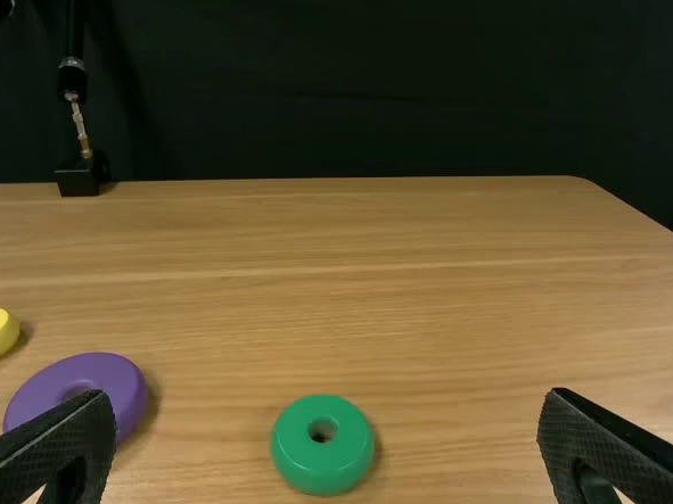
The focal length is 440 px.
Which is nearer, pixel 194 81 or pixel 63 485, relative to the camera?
pixel 63 485

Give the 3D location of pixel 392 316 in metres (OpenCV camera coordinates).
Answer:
(0.046, 0.053, 0.365)

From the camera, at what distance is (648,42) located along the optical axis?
0.637 m

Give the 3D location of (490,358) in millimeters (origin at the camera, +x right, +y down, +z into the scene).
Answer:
(113, 79, 329)

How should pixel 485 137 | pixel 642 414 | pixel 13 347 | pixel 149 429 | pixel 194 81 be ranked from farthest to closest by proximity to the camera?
pixel 485 137, pixel 194 81, pixel 13 347, pixel 642 414, pixel 149 429

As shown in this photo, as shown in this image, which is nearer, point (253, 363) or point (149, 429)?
point (149, 429)

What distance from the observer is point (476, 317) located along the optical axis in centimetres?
36.8

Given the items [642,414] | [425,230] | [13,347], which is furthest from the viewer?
[425,230]

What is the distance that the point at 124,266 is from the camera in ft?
1.350

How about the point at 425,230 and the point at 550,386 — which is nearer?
the point at 550,386

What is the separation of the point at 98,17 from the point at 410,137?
0.469m

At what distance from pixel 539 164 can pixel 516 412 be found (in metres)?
0.537

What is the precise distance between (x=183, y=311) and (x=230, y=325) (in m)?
0.045

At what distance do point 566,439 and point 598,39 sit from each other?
2.362 ft

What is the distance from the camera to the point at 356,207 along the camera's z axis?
1.779 feet

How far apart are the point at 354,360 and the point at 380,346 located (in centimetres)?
2.5

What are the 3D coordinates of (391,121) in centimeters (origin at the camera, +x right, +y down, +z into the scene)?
(8.2, -19.8, 67.1)

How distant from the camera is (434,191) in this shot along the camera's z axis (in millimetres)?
593

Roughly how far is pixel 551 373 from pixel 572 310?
0.089 m

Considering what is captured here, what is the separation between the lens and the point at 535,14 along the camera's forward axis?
0.610 m

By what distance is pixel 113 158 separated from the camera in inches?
26.62

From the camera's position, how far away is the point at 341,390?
29.7cm

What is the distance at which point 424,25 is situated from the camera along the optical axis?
61.0 centimetres
